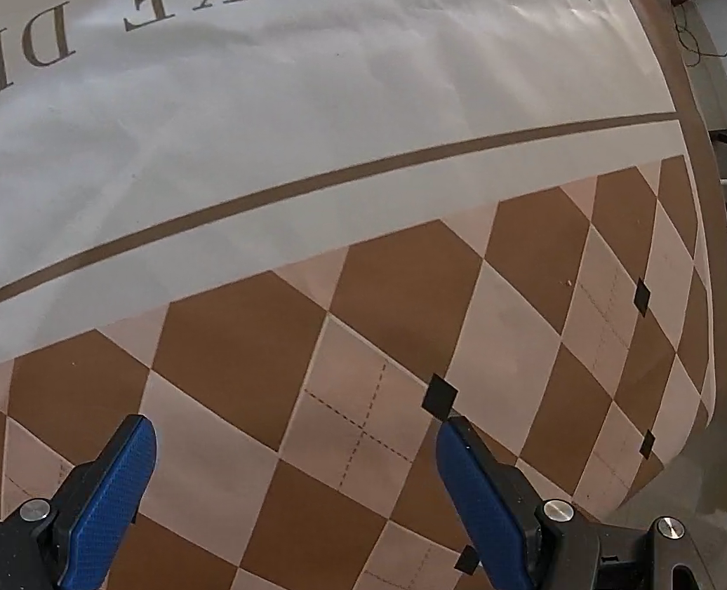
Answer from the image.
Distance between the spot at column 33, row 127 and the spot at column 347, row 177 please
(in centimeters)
Estimated: 12.0 cm.
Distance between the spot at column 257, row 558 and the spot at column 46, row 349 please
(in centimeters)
Estimated: 11.6 cm.
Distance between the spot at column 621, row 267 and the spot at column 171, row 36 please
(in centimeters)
Estimated: 21.8 cm.
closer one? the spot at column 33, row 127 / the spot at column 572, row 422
The spot at column 33, row 127 is the nearer one.
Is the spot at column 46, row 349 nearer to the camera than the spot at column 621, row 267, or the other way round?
The nearer one is the spot at column 46, row 349.
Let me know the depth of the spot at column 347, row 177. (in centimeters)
14.7 cm from the camera.
